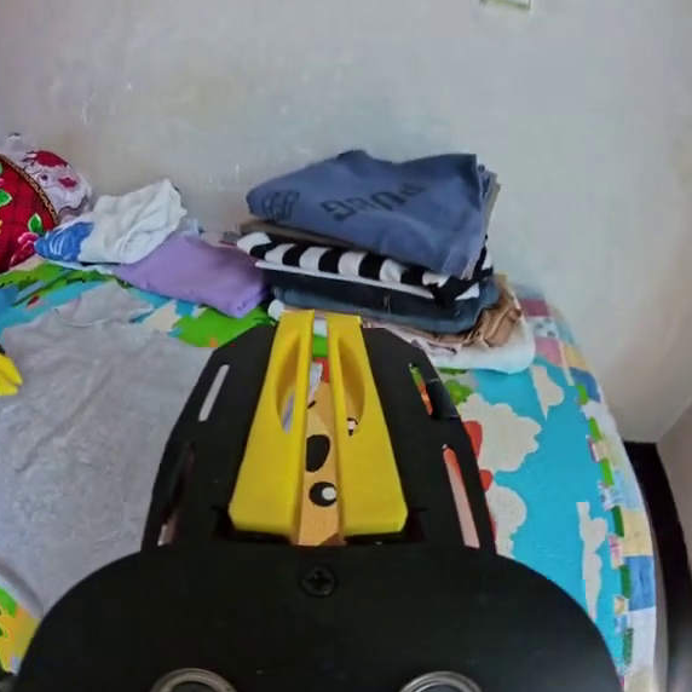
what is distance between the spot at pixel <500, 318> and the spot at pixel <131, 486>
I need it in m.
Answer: 0.654 metres
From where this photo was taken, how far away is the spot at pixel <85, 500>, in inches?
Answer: 13.6 inches
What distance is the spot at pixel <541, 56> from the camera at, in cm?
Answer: 56.9 centimetres
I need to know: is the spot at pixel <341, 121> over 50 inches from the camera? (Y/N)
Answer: N
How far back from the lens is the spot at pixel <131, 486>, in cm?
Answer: 37.9 centimetres
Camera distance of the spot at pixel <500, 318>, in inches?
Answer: 23.5 inches
